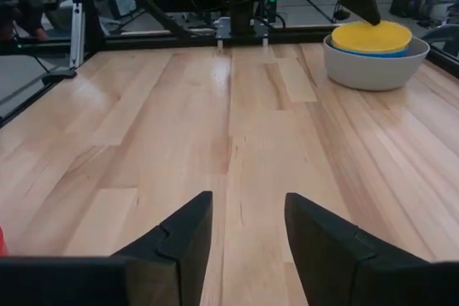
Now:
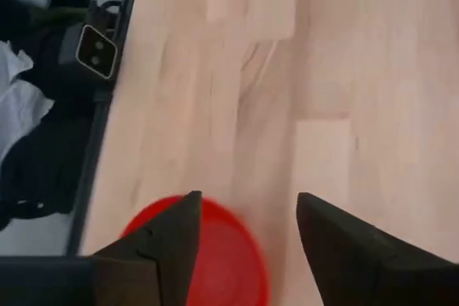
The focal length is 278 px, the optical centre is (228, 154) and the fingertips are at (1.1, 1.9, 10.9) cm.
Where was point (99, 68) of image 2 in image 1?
out of view
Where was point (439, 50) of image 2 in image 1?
[201, 154]
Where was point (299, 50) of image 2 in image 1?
[120, 151]
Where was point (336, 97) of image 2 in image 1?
[133, 176]
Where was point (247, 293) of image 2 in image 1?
out of view
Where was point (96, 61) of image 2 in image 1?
out of view
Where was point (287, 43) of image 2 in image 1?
[114, 147]
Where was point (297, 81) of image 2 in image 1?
[111, 167]
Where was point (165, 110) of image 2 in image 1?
out of view
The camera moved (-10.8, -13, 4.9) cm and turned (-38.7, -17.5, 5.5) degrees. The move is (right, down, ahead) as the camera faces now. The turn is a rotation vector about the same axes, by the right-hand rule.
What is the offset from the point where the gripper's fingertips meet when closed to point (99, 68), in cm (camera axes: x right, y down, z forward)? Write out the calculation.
Same point in image 1: out of view, so can't triangulate
Estimated depth ≈ 29.8 cm
Right of the camera = (x − centre x) × depth / focal length = (99 − 228) × 29.8 / 278 = -13.8 cm
Down from the camera = (y − centre y) × depth / focal length = (68 − 154) × 29.8 / 278 = -9.2 cm
Offset = (right, down, depth) − fingertips = (-13.8, -9.2, 29.8) − (1.1, 1.9, 10.9) = (-14.9, -11.1, 18.9) cm
If I closed now, would that point be between the fingertips? no
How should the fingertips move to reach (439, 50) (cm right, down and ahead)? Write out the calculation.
Same point in image 1: (201, 154)
Lens distortion: small
With the camera's turn undone = (201, 154) rotated by (38.7, 17.5, -5.5) degrees = (284, -74)
Parallax in x = 284 − 439 = -155 px
Pixels from centre = 284 − 228 = 56 px
Depth = (focal length × move right − pixels from centre × move ahead) / parallax = (278 × (-10.8) − 56 × 4.9) / (-155) = (-3002.4 − 274.4) / (-155) = -3276.8 / (-155) = 21.1 cm
Right of the camera ≈ 16.3 cm
Down from the camera ≈ -7.9 cm
Offset = (right, down, depth) − fingertips = (16.3, -7.9, 21.1) − (1.1, 1.9, 10.9) = (15.2, -9.8, 10.2) cm
If I closed now, would that point be between the fingertips? no
